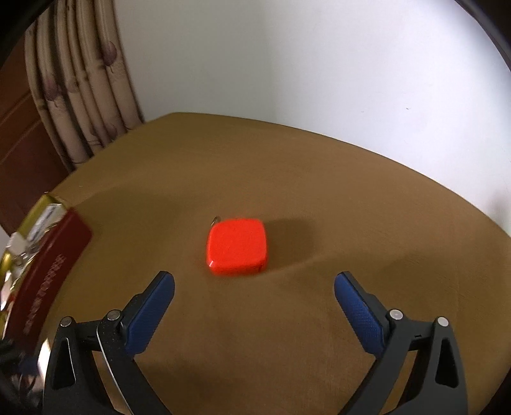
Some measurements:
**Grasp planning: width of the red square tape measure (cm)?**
Just about 4.7 cm.

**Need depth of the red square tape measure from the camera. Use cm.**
It's roughly 14.7 cm from the lens.

